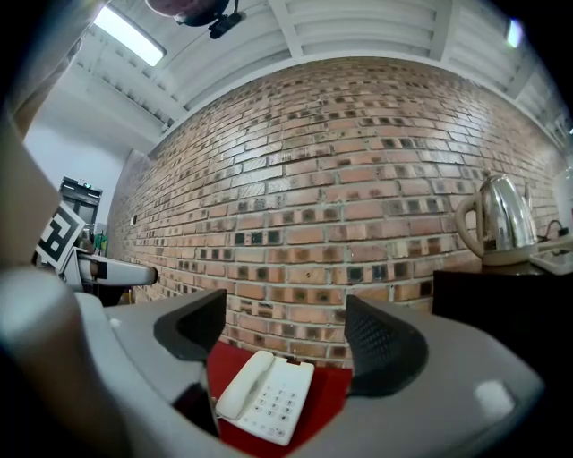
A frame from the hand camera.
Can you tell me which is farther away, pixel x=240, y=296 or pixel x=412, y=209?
pixel x=240, y=296
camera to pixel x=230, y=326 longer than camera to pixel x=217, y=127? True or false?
false
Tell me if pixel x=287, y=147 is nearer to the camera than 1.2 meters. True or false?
true
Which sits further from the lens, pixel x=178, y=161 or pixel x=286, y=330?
pixel x=178, y=161
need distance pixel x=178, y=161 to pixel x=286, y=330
1.317 meters
